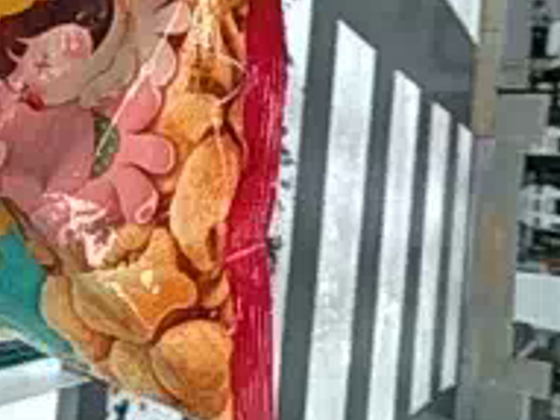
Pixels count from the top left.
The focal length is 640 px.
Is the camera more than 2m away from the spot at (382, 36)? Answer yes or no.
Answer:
yes
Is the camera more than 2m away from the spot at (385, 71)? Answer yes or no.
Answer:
yes
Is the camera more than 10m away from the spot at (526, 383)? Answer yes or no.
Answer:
no
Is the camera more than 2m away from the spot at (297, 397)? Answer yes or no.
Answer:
yes
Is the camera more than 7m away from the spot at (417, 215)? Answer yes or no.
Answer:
no
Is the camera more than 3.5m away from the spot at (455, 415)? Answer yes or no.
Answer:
yes
